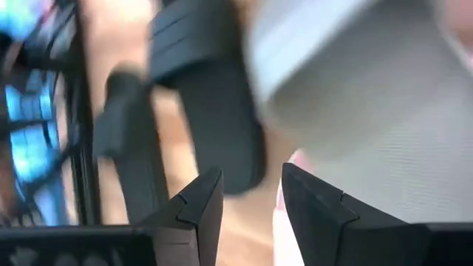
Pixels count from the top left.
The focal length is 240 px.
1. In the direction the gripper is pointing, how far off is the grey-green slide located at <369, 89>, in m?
0.025 m
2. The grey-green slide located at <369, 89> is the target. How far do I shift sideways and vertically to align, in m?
Right: 0.057 m / up: 0.035 m
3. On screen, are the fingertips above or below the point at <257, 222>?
Above
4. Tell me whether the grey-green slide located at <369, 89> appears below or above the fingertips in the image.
Above
